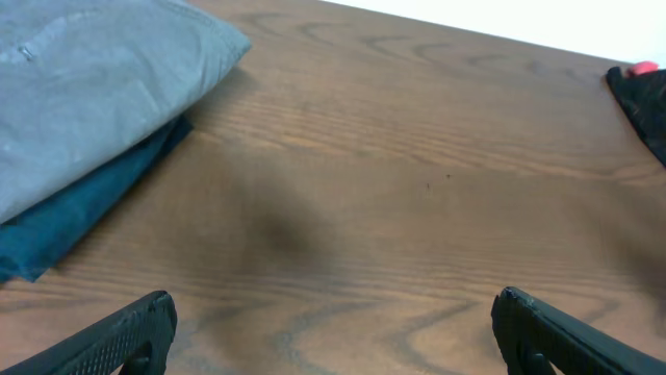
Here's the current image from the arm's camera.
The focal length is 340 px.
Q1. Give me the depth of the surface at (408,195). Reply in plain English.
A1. The surface at (408,195) has a depth from the camera of 0.417 m.

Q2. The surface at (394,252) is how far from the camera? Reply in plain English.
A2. Along the camera's viewing axis, the surface at (394,252) is 0.371 m out.

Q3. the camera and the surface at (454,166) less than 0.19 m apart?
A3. No

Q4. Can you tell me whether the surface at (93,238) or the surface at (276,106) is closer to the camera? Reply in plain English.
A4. Of the surface at (93,238) and the surface at (276,106), nearest the camera position is the surface at (93,238).

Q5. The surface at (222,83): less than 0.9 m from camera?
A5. Yes

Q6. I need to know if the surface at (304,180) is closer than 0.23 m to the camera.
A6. No

